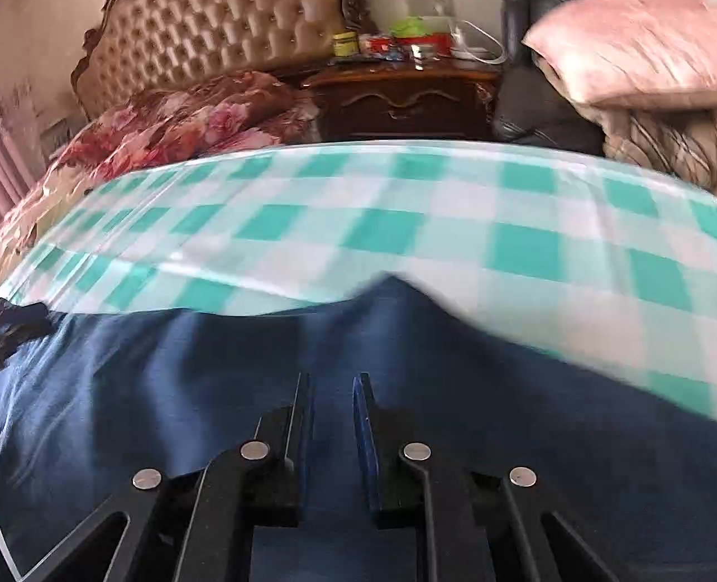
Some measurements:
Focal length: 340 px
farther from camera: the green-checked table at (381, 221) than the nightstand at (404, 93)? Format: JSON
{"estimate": false}
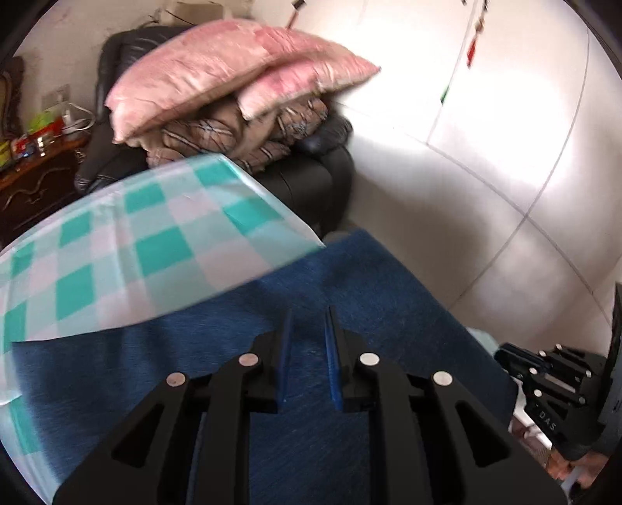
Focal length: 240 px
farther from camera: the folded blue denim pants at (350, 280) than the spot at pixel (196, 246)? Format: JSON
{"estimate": false}
